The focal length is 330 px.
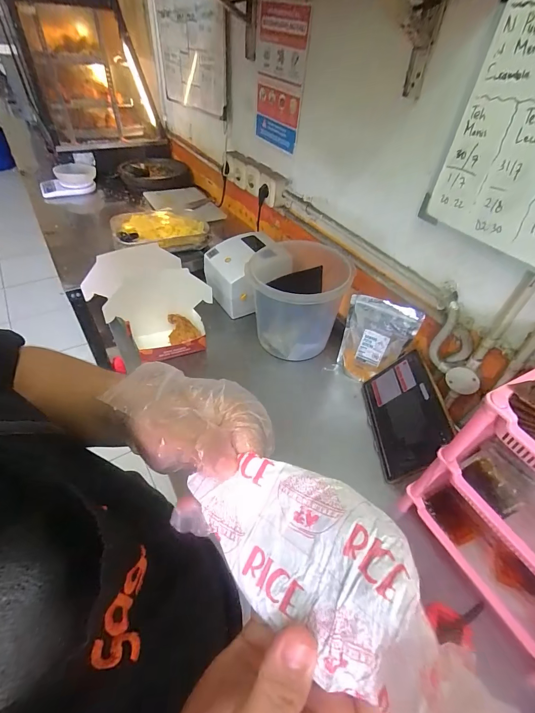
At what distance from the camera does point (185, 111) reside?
131.7cm

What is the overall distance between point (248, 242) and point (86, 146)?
0.94m

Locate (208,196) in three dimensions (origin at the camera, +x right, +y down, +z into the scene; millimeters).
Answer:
(-247, -663, 1372)

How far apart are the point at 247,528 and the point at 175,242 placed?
3.207ft

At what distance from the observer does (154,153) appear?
4.786 feet

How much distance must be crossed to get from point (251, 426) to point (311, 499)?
0.194 feet

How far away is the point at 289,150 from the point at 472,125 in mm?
499

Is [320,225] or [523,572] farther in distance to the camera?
[320,225]

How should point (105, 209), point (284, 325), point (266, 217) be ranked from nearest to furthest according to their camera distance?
1. point (284, 325)
2. point (266, 217)
3. point (105, 209)

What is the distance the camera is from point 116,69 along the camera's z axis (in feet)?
4.32

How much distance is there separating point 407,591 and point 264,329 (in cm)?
78.2

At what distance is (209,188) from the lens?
134.5cm

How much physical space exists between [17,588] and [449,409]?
0.76 m

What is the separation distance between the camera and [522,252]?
0.51 meters

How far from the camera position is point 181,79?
1.20 m

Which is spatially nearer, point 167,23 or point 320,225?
point 320,225

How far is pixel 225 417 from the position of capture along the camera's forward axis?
21.7cm

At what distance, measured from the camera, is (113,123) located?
140.2cm

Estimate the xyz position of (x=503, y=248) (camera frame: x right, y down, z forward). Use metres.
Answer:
(0.379, -0.174, 0.530)

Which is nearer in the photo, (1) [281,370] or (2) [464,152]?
(2) [464,152]

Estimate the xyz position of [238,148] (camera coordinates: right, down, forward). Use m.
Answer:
(-0.096, -0.700, 1.113)

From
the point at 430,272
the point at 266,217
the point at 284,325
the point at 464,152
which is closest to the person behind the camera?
the point at 464,152

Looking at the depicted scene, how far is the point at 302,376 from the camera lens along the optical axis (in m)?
0.89
